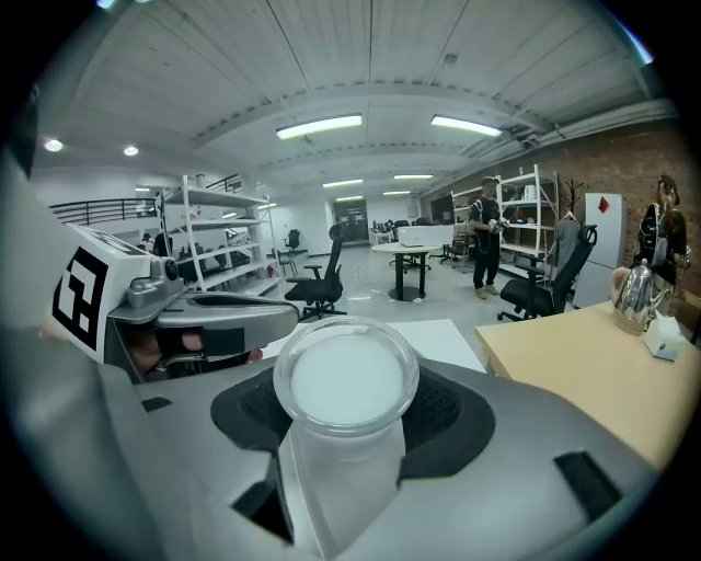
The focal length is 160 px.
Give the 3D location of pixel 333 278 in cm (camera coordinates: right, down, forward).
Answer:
(-17.2, 3.1, 167.7)

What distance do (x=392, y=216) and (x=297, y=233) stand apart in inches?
139.76

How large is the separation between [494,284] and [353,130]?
3712 mm

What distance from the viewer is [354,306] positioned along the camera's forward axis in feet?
7.452

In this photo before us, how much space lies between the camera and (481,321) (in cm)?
152.6

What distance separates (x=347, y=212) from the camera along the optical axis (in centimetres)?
556.7

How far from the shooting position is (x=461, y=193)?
12.002ft

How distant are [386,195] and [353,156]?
241.8 centimetres

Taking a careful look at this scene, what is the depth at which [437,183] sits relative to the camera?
489.2 cm

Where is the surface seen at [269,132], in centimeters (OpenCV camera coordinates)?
(-132.7, -237.8, 205.4)

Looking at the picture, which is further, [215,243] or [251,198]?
[215,243]

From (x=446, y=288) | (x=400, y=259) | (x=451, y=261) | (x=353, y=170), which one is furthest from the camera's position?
(x=353, y=170)

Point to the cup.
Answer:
[344, 377]

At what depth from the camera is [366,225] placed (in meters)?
5.670

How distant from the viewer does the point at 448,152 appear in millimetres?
2966

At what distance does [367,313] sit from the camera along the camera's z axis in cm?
202.7

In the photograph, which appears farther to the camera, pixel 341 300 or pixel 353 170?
pixel 353 170

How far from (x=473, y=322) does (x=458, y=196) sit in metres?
4.092
